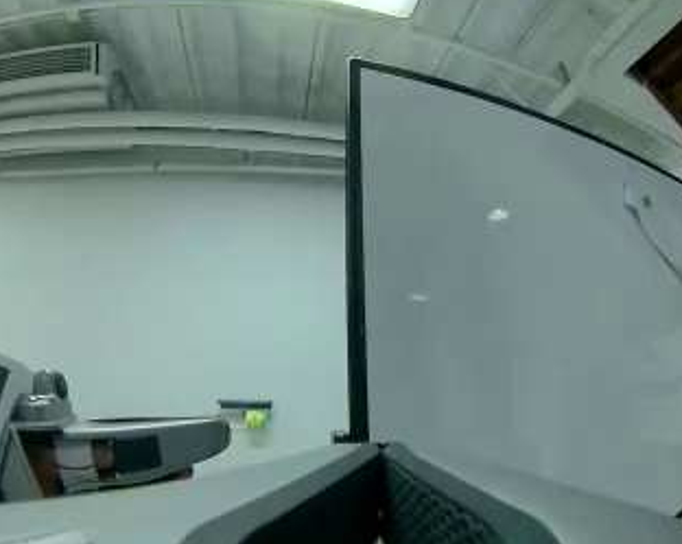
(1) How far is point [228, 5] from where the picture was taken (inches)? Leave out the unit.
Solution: 48.5
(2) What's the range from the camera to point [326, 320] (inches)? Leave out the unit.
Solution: 83.4
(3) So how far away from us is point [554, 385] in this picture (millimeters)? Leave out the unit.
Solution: 410
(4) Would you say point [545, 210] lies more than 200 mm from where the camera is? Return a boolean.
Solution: true
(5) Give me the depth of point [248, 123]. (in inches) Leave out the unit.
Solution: 76.2
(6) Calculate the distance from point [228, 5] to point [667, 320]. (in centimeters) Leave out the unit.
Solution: 191.4
